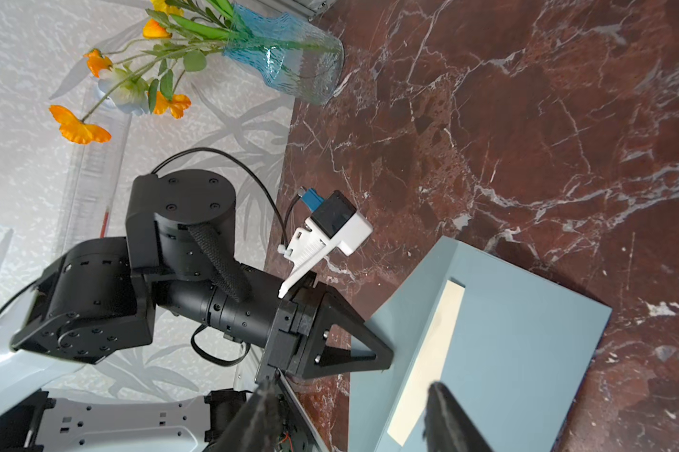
Camera depth of the paper seen at 433,350 relative to the vase seen at 293,52: closer.
Carrying the vase seen at 293,52 to the paper seen at 433,350 means a horizontal move to the right in the frame.
The answer for where the vase seen at 293,52 is vertically in the image relative to the paper seen at 433,350 is up.
